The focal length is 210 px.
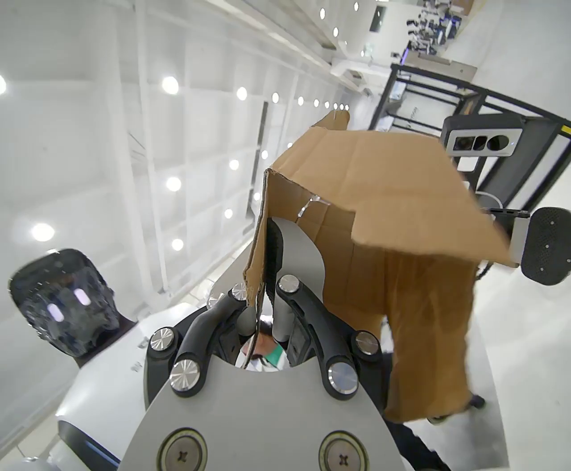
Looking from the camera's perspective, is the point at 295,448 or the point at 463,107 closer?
the point at 295,448

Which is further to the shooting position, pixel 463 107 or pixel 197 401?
pixel 463 107

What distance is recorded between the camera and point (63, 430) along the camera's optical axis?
11.56 inches

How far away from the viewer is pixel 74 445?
0.923 ft

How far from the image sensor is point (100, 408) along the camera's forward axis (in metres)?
0.286

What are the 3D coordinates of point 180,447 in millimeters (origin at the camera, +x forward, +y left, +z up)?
(50, 20, -51)

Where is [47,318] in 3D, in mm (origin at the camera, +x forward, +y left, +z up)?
(402, 412, -158)

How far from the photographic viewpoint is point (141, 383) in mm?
311

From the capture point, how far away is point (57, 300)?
40.6cm

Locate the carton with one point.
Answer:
(393, 209)

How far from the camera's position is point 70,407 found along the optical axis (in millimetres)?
305

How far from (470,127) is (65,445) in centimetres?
64.2

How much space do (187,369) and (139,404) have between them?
341 millimetres

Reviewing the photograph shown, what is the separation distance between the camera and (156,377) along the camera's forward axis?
66 millimetres

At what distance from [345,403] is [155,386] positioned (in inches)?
2.18

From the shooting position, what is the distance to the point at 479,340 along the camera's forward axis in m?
0.377
